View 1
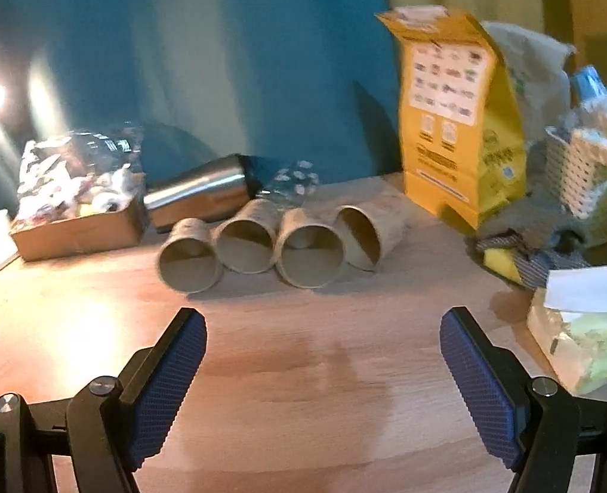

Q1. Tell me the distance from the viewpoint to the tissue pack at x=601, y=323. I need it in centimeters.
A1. 20.7

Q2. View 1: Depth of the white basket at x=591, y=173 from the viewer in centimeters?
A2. 28.5

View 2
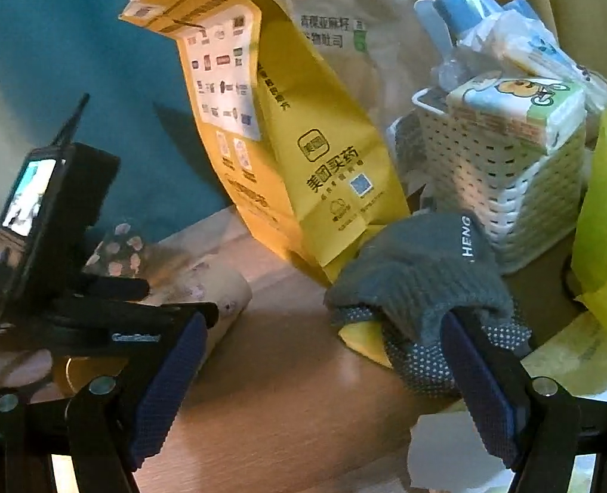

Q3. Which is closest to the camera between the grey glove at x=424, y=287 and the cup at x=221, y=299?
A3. grey glove

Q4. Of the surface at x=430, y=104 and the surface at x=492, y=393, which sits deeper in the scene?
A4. surface at x=430, y=104

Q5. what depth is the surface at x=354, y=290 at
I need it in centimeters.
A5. 21.7

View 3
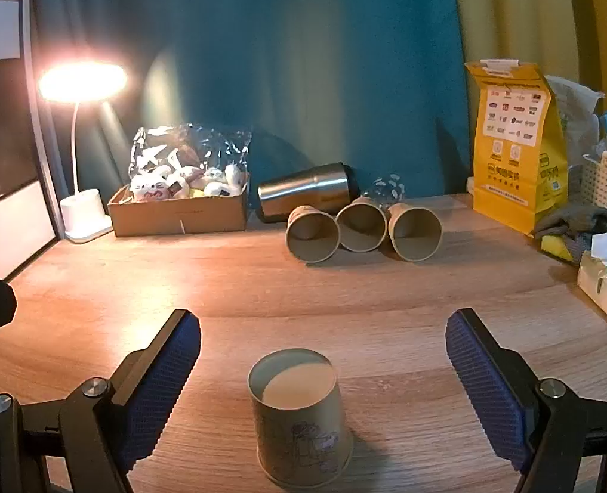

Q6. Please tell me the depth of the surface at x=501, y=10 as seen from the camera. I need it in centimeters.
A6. 51.1

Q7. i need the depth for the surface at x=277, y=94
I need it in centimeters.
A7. 64.6

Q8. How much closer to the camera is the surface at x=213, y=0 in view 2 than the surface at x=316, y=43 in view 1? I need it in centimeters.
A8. 30.9

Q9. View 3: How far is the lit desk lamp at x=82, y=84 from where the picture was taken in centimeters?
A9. 51.6

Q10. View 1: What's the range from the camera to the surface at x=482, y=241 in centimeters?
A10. 36.4

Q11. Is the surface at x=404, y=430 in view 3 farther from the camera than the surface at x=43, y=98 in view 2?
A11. no

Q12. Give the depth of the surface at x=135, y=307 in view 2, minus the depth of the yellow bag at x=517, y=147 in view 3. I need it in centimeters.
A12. -28.9

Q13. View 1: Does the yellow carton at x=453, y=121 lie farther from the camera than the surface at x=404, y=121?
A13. no

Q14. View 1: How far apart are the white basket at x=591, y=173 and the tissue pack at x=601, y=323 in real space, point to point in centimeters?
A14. 16.9

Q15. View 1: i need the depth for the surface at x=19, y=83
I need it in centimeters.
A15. 44.2

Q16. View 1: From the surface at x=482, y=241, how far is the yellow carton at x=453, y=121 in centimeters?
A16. 13.4

